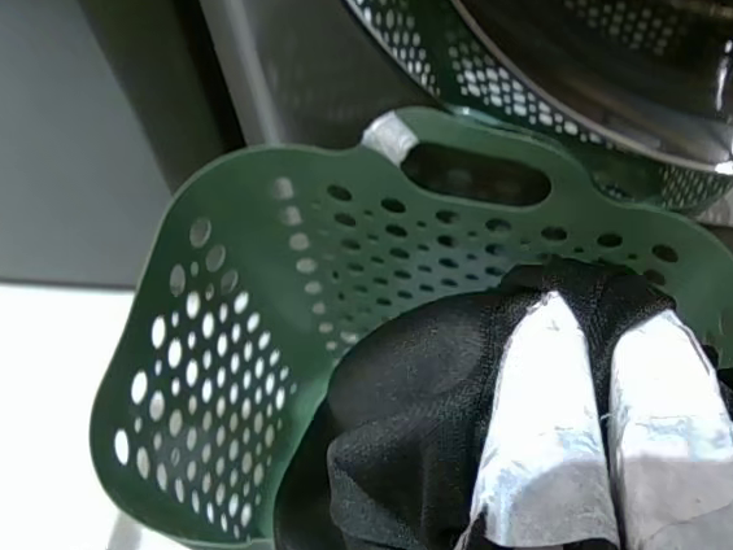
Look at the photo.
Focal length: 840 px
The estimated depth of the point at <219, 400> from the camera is 64 cm.
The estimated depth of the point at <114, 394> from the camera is 52 cm.
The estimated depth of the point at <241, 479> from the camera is 69 cm.
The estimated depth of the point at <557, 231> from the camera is 58 cm.
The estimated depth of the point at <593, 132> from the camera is 50 cm.
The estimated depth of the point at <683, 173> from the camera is 51 cm.
